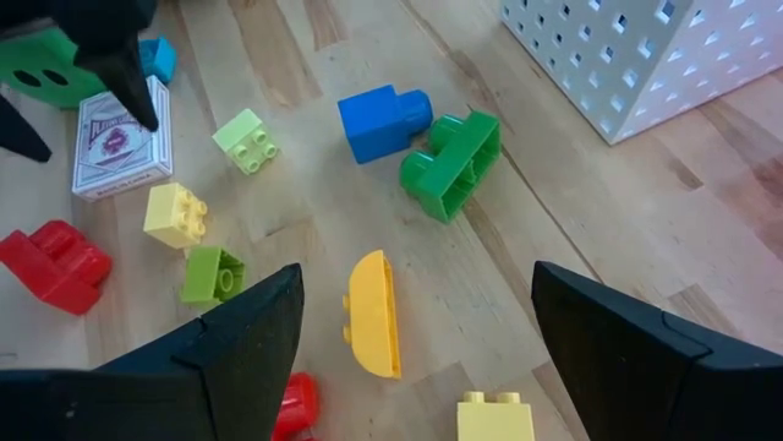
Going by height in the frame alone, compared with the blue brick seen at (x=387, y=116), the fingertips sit lower.
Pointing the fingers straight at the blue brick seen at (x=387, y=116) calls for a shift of 1.3 cm left and 2.7 cm up.
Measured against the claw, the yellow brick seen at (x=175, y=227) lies left.
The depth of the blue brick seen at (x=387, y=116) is 25.1 cm.
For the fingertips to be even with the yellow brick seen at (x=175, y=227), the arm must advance 13.2 cm.
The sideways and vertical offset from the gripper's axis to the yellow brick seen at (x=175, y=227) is 14.4 cm left and 3.6 cm down.
